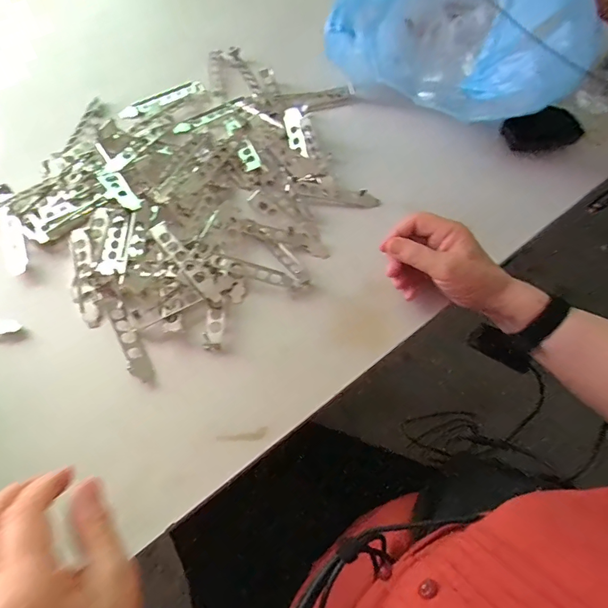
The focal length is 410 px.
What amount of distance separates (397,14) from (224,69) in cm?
26.2

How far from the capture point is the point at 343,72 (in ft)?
1.927

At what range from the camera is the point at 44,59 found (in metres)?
0.753

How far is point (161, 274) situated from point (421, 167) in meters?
0.450

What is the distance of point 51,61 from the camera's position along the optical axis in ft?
2.483

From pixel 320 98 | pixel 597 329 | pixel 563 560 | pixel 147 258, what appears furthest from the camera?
pixel 320 98

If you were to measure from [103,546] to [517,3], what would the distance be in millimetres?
706

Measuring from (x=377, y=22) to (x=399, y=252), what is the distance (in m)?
0.376

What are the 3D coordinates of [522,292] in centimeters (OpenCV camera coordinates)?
(22.2, -1.2, 41.3)

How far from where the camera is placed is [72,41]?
0.747m

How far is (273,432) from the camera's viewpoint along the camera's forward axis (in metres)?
0.401

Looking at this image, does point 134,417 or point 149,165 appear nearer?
point 134,417

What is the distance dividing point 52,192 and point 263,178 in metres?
0.251

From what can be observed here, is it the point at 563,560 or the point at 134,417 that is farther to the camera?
the point at 134,417

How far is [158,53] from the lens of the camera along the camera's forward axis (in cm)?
82.2

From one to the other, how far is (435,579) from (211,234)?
0.384 meters

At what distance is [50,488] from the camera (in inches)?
10.30

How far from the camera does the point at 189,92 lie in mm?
577

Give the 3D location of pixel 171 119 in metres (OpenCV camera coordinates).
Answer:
(-0.178, -0.248, 0.551)

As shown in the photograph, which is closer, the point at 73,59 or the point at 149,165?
the point at 149,165

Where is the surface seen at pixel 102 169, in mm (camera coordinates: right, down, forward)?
(-247, -164, 502)

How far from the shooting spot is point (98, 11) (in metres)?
0.745

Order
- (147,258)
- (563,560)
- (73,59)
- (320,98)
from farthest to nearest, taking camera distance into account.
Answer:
(73,59), (320,98), (147,258), (563,560)
